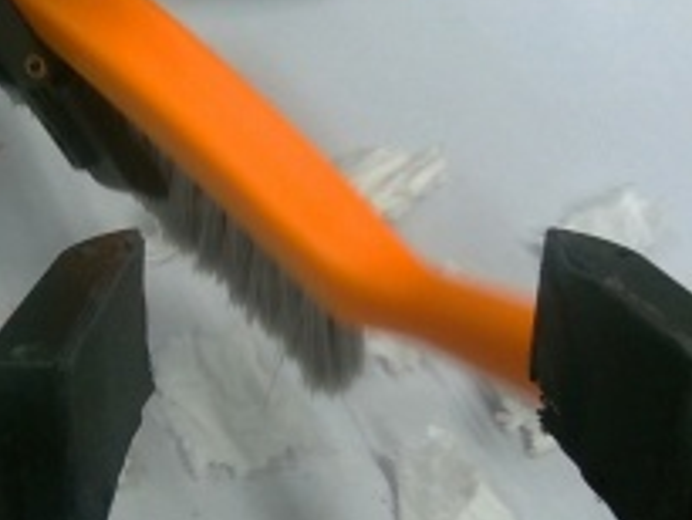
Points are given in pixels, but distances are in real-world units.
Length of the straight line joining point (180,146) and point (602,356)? 97 mm
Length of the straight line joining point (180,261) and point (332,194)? 134 mm
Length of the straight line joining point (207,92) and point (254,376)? 124 mm
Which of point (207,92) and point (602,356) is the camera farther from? point (207,92)
